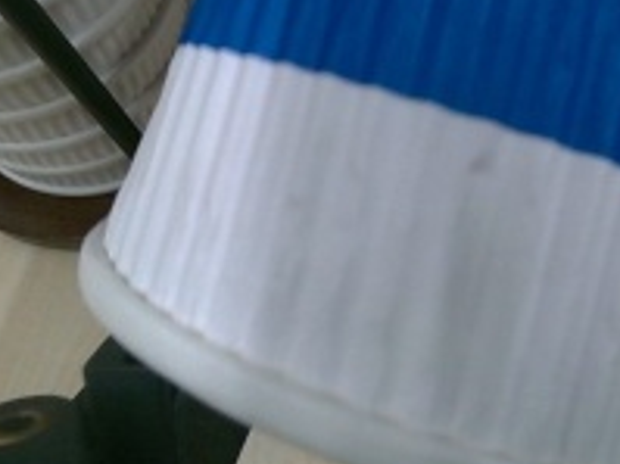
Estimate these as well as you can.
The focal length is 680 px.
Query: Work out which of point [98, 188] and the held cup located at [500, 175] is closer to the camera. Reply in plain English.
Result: The held cup located at [500, 175] sits closer.
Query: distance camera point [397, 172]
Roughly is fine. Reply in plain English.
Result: Depth: 7 centimeters.
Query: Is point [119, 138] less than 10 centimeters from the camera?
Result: no
